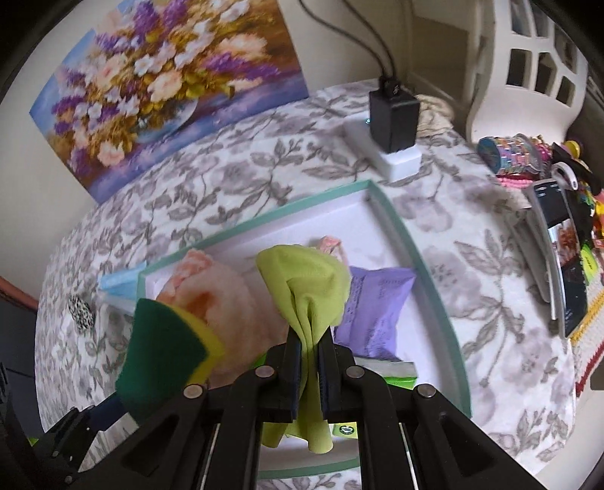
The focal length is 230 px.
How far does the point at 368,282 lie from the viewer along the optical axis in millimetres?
181

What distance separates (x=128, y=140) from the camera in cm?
33.2

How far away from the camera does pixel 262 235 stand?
0.243 meters

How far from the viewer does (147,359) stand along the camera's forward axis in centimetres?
11.6

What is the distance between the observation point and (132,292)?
242 millimetres

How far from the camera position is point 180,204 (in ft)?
1.019

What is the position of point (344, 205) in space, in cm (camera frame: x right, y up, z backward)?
(4.0, 6.3, -23.6)

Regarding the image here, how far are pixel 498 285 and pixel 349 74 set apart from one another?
0.476m

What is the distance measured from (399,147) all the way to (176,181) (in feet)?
1.156

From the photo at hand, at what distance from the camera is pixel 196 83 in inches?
11.37

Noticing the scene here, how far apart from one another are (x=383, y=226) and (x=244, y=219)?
158mm

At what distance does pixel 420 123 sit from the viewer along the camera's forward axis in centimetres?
23.9

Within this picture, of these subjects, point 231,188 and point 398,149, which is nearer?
point 398,149

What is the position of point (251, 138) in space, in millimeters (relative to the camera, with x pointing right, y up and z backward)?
(-89, 210, -335)

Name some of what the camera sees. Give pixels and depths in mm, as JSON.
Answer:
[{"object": "cloth", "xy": [305, 283], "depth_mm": 121}]

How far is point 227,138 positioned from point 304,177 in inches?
7.96

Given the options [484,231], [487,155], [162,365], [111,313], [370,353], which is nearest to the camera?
[162,365]
